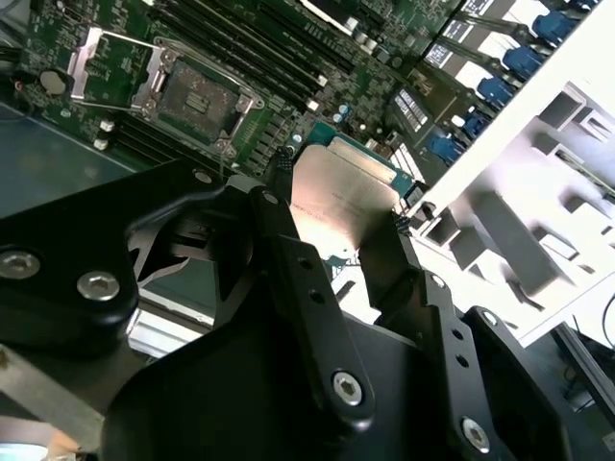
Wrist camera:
the motherboard socket seen at column 196, row 95 or the cpu seen at column 338, row 202 nearer camera: The cpu.
measured distance the spot at pixel column 116, row 125 to the spot at pixel column 321, row 157: 278 millimetres.
spatial distance the cpu seen at column 338, row 202 to the motherboard socket seen at column 196, row 95: 241 millimetres.
estimated depth of the spot at pixel column 385, row 38: 307 millimetres.
sensor-to-spot at pixel column 367, row 182 distance: 144 millimetres.
the spot at pixel column 116, row 125 vs the spot at pixel column 440, row 129 farther: The spot at pixel column 116, row 125.
more distant: the spot at pixel column 321, row 157 or the spot at pixel column 55, row 213: The spot at pixel column 321, row 157.
the spot at pixel column 197, row 17 depth from viewpoint: 299 millimetres.
